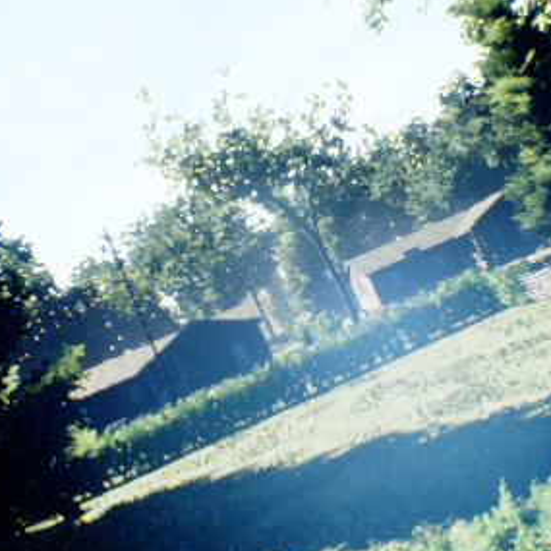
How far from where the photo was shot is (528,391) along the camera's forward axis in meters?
14.0

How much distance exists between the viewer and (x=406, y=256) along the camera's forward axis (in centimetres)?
6209

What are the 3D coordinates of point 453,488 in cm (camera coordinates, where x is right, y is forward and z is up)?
(306, 1045, -363)

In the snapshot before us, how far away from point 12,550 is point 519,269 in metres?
22.3

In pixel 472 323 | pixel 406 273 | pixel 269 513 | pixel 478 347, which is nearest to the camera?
pixel 269 513

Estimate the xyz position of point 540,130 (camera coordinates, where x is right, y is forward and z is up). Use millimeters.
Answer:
(13075, 29419, 7144)

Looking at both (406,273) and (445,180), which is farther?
(445,180)

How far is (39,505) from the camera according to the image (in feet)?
68.4

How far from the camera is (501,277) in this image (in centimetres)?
2744

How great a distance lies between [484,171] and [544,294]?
56.4 meters

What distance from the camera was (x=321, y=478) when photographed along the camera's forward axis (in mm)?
14559

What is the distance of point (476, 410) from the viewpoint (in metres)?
14.3

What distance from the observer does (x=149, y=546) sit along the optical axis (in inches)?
612

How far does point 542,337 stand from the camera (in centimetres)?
1857

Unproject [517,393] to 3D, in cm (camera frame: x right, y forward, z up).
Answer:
(571, 1424, -277)

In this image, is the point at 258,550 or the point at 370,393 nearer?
the point at 258,550

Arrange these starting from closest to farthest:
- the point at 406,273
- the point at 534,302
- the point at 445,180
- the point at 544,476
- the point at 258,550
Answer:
the point at 544,476 < the point at 258,550 < the point at 534,302 < the point at 406,273 < the point at 445,180

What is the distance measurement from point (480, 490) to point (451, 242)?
5680cm

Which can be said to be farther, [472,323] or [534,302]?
[472,323]

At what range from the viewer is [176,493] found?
19652 millimetres

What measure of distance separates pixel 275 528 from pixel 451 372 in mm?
9541

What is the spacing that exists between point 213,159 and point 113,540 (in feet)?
116

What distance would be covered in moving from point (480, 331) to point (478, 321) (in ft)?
10.3
